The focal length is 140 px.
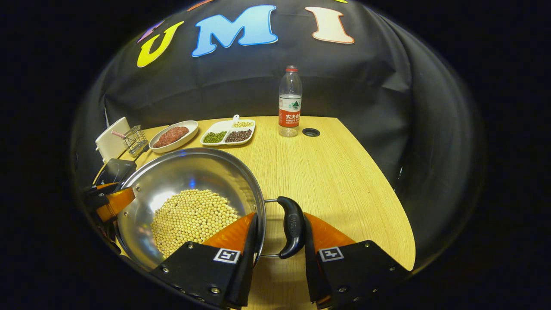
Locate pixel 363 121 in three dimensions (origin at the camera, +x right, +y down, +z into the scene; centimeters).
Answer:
(37.6, -18.1, 49.7)

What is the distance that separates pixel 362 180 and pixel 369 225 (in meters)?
0.111

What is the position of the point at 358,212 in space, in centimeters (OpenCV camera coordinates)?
(13.5, 10.1, 18.2)

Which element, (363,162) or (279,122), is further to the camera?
(279,122)

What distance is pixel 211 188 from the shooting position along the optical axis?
0.714 ft

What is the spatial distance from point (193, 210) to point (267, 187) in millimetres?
141

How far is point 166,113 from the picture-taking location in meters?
0.506

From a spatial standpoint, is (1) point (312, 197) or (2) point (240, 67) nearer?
(1) point (312, 197)

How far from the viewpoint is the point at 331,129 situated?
0.429 m

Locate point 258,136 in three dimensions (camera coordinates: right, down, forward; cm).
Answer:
(-5.3, -7.2, 39.8)

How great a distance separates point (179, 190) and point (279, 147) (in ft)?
0.847

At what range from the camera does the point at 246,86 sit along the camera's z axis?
45.2cm

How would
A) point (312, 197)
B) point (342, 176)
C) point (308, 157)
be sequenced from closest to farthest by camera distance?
point (312, 197) → point (342, 176) → point (308, 157)

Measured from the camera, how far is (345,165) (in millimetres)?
281

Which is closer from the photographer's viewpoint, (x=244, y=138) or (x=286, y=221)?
(x=286, y=221)

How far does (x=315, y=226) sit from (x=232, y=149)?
11.76 inches

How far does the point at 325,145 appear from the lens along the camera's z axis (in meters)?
0.351

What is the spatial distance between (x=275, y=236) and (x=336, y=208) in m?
0.108

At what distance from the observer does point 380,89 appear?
0.384 meters

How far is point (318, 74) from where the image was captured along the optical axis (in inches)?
15.99

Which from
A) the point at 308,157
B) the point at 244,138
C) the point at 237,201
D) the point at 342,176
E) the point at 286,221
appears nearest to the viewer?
the point at 286,221

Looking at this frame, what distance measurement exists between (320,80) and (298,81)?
0.197 m

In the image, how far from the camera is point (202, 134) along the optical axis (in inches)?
17.02
